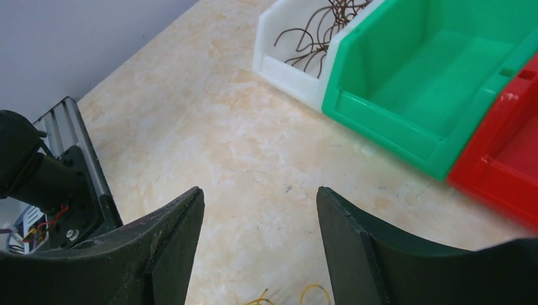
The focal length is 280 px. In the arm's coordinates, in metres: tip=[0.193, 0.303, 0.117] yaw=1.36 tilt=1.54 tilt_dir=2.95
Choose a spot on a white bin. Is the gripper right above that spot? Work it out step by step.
White bin: at (288, 14)
Going straight down, the gripper lands at: (310, 253)
Error right in the picture ≈ 0.016 m, ignoring height (the point only appears left of the landing spot because of the viewpoint)
Error up in the picture ≈ 0.248 m
Picture right, in the arm's axes = (cos(yaw), sin(yaw)) = (cos(1.36), sin(1.36)) = (0.209, 0.978)
Picture up, in the arm's axes = (-sin(yaw), cos(yaw)) = (-0.978, 0.209)
Move = error right × picture right + error up × picture up = 0.016 × (0.209, 0.978) + 0.248 × (-0.978, 0.209) = (-0.239, 0.067) m
Target = tip + move = (0.193, 0.303) + (-0.239, 0.067) = (-0.046, 0.370) m
Distance to move = √((-0.239)² + 0.067²) = 0.248 m
Lined up (within 0.02 m)? 0.248 ≥ 0.02, so no
